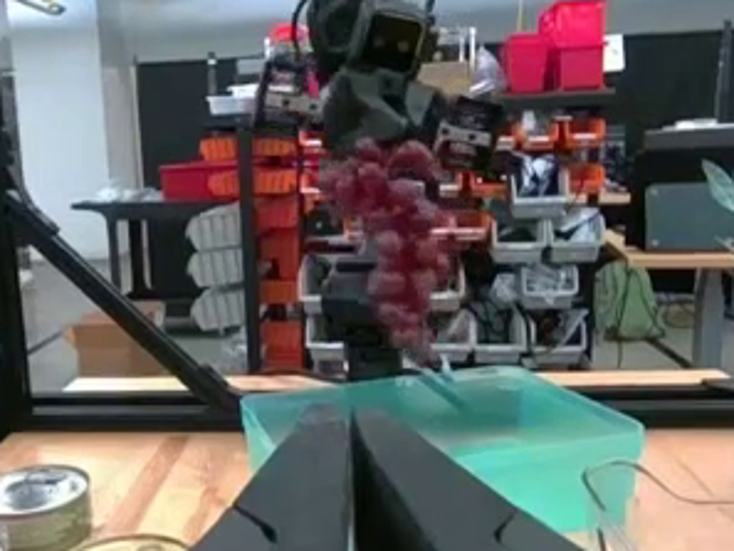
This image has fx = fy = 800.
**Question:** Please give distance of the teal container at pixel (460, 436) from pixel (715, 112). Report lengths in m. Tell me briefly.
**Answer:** It comes to 4.81 metres.

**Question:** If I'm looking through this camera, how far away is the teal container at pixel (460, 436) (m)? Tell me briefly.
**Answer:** The camera is 0.72 metres from the teal container at pixel (460, 436).

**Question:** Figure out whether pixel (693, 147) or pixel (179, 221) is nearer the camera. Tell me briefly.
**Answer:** Pixel (693, 147), by the look of it.

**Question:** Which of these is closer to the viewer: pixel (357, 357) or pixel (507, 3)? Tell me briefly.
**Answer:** That's pixel (357, 357).

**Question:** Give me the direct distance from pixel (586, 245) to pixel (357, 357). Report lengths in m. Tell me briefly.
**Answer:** The distance is about 1.66 metres.

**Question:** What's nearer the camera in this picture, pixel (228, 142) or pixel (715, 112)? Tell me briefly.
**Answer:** pixel (228, 142)

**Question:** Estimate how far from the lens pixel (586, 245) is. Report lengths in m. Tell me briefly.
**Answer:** I'd say 2.29 metres.

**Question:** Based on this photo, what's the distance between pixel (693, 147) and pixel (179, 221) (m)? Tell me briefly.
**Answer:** My estimate is 2.08 metres.

